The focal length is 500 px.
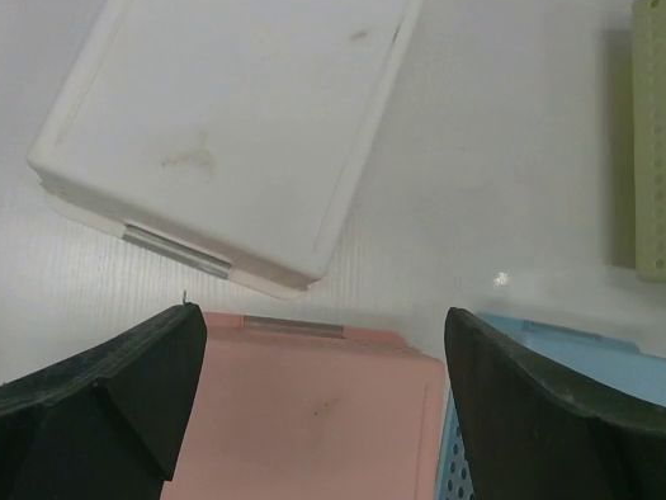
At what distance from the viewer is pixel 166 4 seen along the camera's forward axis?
31.1 centimetres

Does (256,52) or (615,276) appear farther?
(615,276)

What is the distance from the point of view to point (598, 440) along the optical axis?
59 mm

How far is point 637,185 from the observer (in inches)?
17.60

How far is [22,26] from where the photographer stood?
36.6 cm

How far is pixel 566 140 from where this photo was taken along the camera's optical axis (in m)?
0.494

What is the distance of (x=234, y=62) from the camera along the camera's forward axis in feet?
1.047

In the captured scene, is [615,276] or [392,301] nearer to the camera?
[392,301]

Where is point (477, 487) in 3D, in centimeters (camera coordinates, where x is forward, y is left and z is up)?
(11.0, -3.3, -5.4)

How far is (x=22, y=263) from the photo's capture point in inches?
13.80

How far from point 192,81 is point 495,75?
0.303 meters

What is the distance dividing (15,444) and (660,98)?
529 mm

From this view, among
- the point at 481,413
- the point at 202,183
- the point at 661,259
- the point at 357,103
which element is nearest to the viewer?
the point at 481,413

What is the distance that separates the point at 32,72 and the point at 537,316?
0.466 metres

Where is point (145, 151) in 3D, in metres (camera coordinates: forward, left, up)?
(0.298, 0.112, 0.059)

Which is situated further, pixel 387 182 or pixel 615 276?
pixel 615 276

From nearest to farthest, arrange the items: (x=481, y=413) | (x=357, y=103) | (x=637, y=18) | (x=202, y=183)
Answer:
(x=481, y=413), (x=202, y=183), (x=357, y=103), (x=637, y=18)

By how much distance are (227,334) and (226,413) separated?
49mm

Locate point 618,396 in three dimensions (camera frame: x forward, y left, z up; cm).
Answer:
(8.0, -4.7, -2.4)

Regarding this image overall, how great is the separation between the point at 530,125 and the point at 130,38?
0.365 meters

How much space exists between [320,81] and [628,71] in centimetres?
38.4

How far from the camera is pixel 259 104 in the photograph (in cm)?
32.1

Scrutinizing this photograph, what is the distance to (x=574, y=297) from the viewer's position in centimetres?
47.7
